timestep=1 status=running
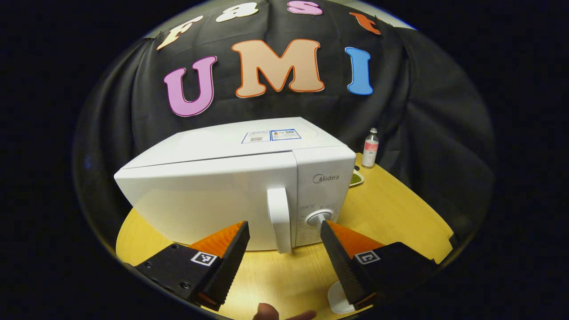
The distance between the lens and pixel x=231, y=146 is 18.1 centimeters.
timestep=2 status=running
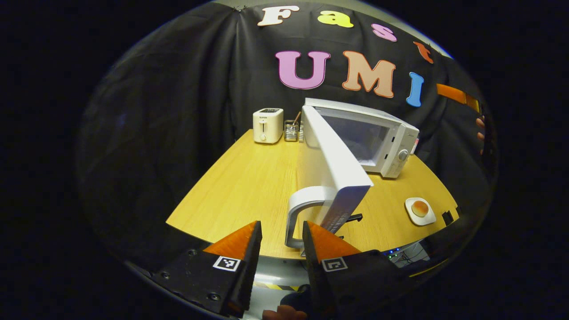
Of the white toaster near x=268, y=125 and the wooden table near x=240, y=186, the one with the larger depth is the white toaster.
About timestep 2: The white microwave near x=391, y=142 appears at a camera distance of 38.3 centimeters.
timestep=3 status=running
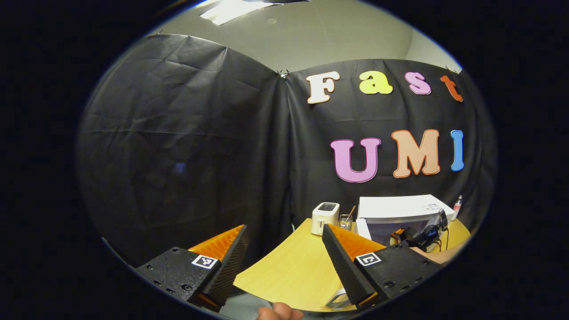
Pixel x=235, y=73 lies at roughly 63.6 centimeters from the camera.
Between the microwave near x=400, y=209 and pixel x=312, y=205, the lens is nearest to the microwave near x=400, y=209.
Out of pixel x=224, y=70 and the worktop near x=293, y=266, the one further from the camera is pixel x=224, y=70.
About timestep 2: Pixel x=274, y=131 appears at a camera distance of 64.7 centimeters.
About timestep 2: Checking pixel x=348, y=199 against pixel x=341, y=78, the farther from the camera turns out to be pixel x=341, y=78.
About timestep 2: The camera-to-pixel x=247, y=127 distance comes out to 91.3 centimeters.
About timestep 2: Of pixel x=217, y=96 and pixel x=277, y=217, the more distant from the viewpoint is pixel x=217, y=96.
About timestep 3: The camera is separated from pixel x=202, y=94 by 48.3 centimeters.
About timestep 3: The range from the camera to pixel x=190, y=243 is 38.5 centimeters.
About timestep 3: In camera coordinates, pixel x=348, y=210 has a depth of 81.6 centimeters.
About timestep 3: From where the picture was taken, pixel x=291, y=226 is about 100.4 centimeters away.
